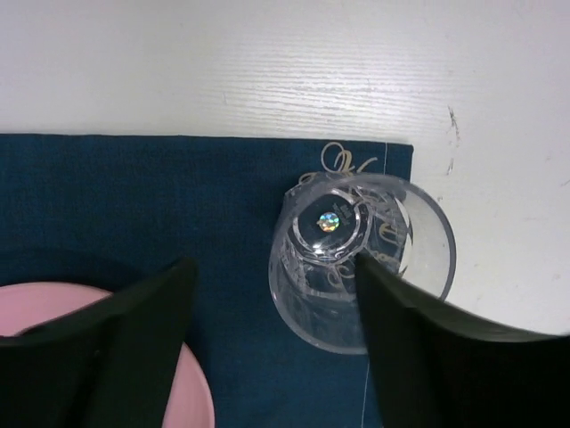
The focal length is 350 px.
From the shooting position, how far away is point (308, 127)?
22.7 centimetres

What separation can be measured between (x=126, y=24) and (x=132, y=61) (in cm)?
2.0

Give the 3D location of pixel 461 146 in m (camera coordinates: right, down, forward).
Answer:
(0.120, -0.048, 0.240)

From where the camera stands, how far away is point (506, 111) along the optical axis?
238mm

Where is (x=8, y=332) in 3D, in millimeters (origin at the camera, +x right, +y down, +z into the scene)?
(-180, 75, 225)

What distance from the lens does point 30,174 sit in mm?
214

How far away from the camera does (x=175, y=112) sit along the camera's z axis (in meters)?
0.216

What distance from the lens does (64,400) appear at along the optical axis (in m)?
0.063

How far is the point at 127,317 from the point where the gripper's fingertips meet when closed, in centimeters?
7.3

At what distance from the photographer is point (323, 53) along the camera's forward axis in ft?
0.717

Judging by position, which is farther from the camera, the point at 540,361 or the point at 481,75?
the point at 481,75

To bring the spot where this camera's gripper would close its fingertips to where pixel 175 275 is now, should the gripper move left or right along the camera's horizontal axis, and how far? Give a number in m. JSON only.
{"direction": "left", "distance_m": 0.032}

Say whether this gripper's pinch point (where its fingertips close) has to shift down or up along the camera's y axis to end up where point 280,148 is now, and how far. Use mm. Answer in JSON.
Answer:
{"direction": "up", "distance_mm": 63}

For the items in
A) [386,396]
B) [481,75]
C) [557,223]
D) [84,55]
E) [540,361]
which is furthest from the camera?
[557,223]

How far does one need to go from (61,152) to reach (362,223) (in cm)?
19.7

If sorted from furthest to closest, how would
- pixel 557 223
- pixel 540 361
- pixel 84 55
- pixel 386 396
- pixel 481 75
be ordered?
pixel 557 223 > pixel 481 75 > pixel 84 55 > pixel 386 396 > pixel 540 361

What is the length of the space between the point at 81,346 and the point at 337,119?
0.197 meters

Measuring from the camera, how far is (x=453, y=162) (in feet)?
0.794

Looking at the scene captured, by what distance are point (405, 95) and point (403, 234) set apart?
0.305ft

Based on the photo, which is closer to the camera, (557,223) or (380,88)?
(380,88)

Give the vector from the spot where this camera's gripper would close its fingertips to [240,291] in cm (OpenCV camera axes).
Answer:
(-2.7, 3.2, 9.4)

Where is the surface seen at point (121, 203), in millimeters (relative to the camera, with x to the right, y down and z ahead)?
(-105, -8, 223)

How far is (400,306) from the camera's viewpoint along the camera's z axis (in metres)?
0.088

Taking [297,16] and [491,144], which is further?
[491,144]

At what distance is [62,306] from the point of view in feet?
0.729

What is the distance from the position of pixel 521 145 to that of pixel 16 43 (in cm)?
32.7

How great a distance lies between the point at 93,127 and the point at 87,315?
16.6 centimetres
